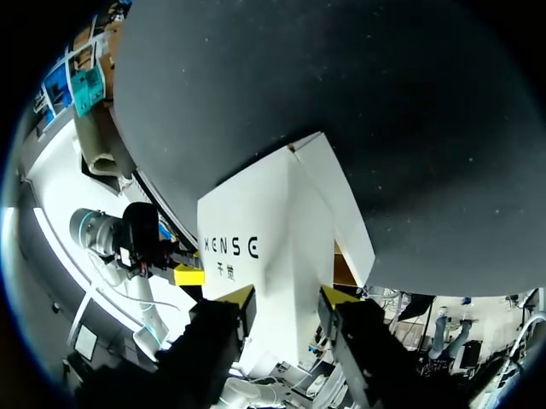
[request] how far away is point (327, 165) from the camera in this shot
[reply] ~11.8 cm.
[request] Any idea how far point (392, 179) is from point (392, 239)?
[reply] ~6.5 cm.
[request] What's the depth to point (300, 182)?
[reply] ~10.4 cm.
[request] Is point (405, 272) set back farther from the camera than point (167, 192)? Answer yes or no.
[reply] No.
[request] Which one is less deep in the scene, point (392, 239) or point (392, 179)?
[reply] Point (392, 179).
